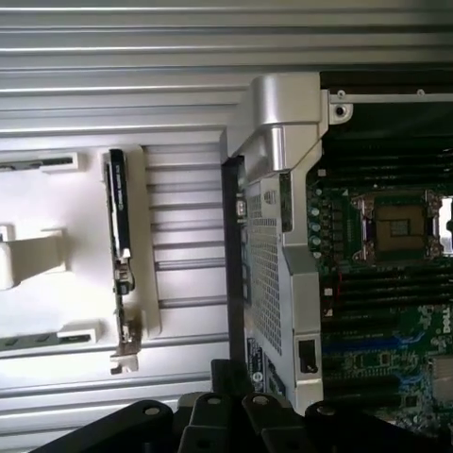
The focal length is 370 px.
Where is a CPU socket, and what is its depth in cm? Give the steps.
Pixel: (400, 222)
Opposite edges: (360, 229), (437, 226)
Size in the image = √((437 - 360)² + (229 - 226)²) = 77 px
Physical size ≈ 8.0 cm
Distance = focal length · physical size / size in the image = 370 · 8.0 / 77 = 38.4 cm
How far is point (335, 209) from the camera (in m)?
0.373
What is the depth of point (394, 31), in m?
0.392
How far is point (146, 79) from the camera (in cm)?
37.9
